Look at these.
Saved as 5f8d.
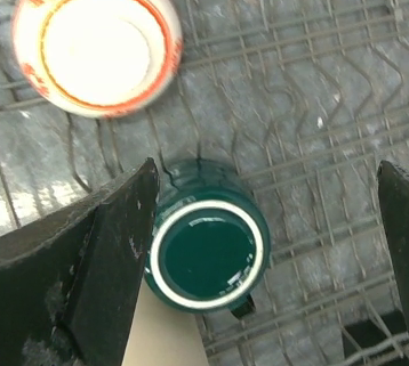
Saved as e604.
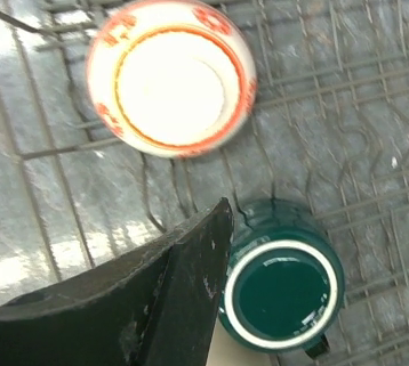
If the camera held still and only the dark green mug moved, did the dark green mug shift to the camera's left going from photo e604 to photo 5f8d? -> yes
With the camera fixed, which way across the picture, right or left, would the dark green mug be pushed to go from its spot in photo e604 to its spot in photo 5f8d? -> left
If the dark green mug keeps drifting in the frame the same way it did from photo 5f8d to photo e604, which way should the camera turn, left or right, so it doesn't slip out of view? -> right
